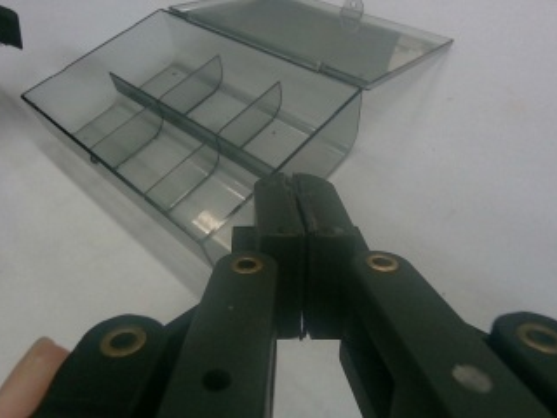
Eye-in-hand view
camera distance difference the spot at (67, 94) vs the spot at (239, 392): 210 mm
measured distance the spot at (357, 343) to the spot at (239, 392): 34 mm
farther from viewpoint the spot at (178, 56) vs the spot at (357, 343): the spot at (178, 56)
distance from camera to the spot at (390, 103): 262 mm
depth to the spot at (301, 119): 258 mm
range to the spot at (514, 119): 242 mm
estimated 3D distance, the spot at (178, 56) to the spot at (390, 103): 176 mm
